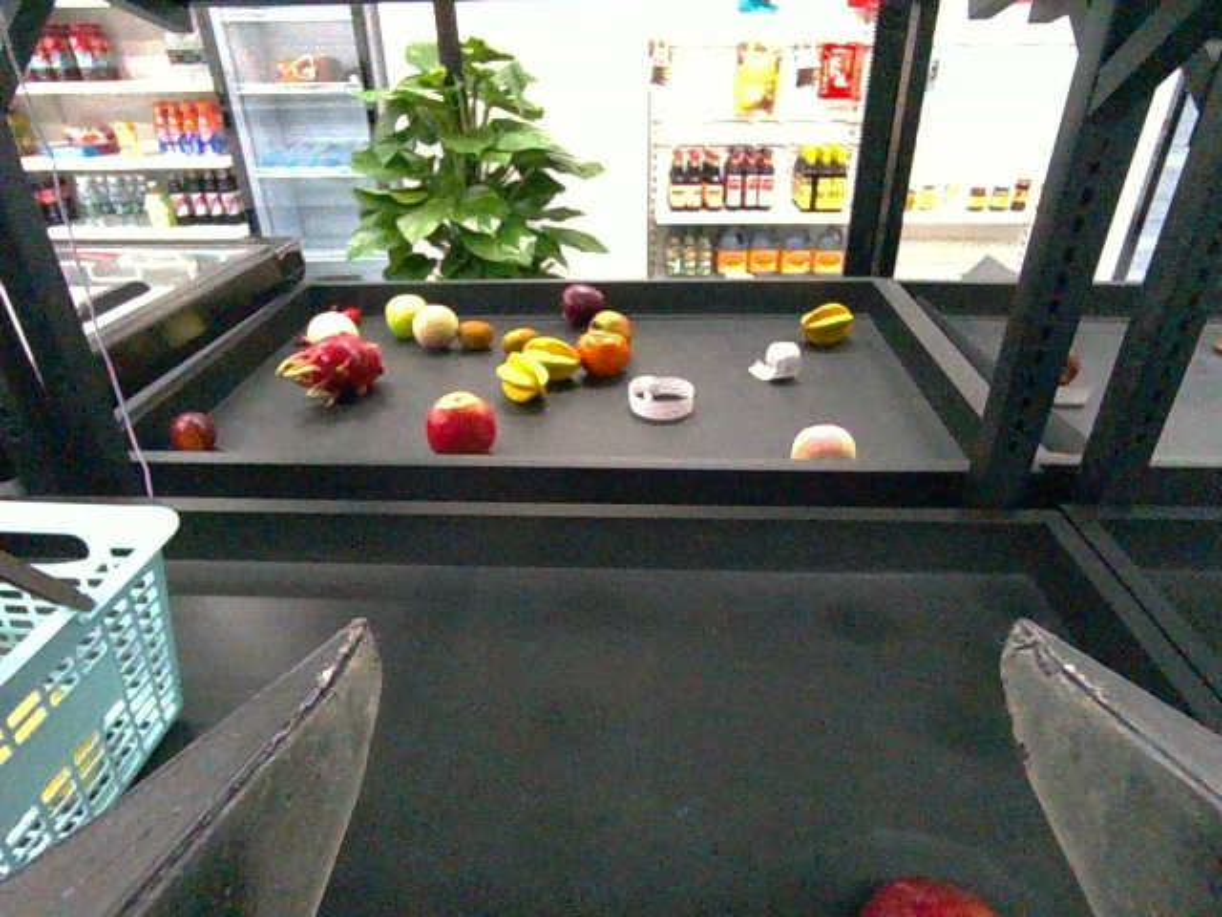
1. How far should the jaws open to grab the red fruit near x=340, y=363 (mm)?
I'd say 91 millimetres.
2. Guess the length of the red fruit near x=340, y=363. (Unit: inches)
I'd say 5.3 inches.
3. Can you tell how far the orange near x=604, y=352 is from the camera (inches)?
48.4 inches, roughly.
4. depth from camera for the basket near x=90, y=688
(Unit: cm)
52.4 centimetres.
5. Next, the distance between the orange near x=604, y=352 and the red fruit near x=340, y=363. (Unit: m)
They're about 0.410 metres apart.
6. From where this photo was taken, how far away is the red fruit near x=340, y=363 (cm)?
Looks like 116.4 centimetres.
